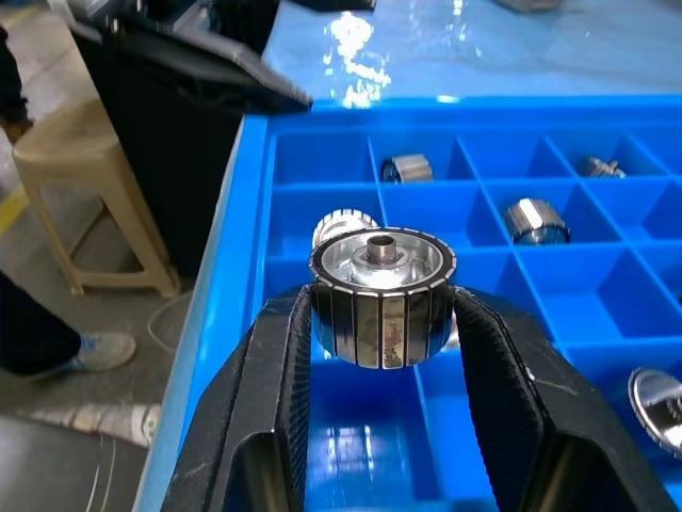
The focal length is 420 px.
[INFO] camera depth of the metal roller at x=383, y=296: 9 cm.
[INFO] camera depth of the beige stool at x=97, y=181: 95 cm.
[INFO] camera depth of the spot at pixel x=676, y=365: 17 cm.
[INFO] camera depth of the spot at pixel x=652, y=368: 16 cm.
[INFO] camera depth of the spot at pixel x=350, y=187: 22 cm.
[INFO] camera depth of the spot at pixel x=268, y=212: 19 cm.
